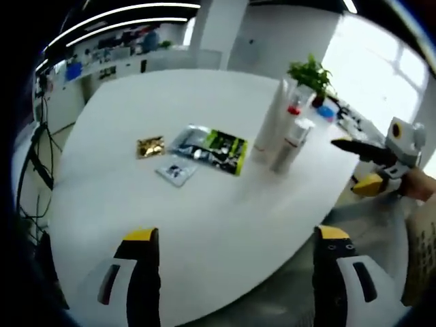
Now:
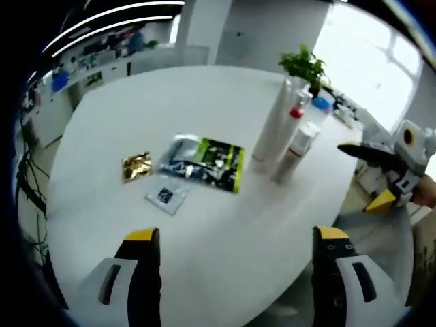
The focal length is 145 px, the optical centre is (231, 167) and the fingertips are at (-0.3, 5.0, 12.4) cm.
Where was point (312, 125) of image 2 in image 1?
[307, 120]
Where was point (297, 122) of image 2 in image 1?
[294, 118]
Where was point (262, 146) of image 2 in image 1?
[263, 137]
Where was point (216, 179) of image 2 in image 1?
[221, 163]
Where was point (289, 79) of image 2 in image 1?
[287, 80]
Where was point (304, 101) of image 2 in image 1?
[301, 100]
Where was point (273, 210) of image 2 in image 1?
[271, 194]
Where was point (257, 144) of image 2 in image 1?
[258, 135]
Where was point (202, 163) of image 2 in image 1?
[209, 149]
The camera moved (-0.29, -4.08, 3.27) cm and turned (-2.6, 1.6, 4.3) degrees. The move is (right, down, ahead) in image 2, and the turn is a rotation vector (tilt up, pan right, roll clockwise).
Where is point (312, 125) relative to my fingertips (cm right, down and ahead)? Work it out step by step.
Same point in image 1: (307, 120)
Lens distortion: too large to triangulate
Estimated depth ≈ 21.5 cm
Right of the camera ≈ 13.9 cm
Down from the camera ≈ -7.4 cm
From the fingertips = (right, down, depth) - fingertips = (13.9, -7.4, 21.5) - (-0.3, 5.0, 12.4) = (14.2, -12.4, 9.1) cm
Would the fingertips close on that exact spot? no
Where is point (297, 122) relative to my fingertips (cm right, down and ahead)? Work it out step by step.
Same point in image 1: (294, 118)
Lens distortion: too large to triangulate
Estimated depth ≈ 23.0 cm
Right of the camera ≈ 11.7 cm
Down from the camera ≈ -8.1 cm
From the fingertips = (right, down, depth) - fingertips = (11.7, -8.1, 23.0) - (-0.3, 5.0, 12.4) = (12.0, -13.1, 10.6) cm
Would the fingertips close on that exact spot? no
